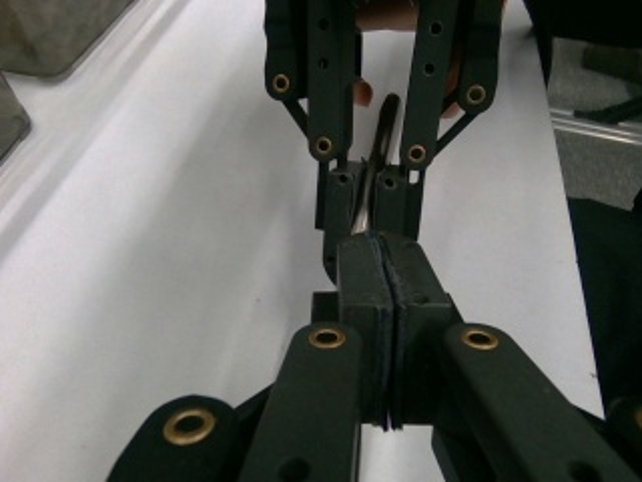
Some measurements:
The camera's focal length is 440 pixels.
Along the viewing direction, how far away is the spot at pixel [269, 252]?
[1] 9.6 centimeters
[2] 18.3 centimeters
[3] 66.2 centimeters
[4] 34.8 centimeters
[2] 18.3 centimeters
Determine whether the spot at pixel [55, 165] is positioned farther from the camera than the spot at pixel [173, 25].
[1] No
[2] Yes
[1] No
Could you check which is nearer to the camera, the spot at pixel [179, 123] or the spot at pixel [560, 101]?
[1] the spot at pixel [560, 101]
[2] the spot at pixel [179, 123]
[2] the spot at pixel [179, 123]
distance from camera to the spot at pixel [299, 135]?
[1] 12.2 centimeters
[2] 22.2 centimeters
[2] 22.2 centimeters
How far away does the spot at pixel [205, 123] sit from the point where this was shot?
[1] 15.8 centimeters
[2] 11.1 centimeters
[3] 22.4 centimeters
[3] 22.4 centimeters
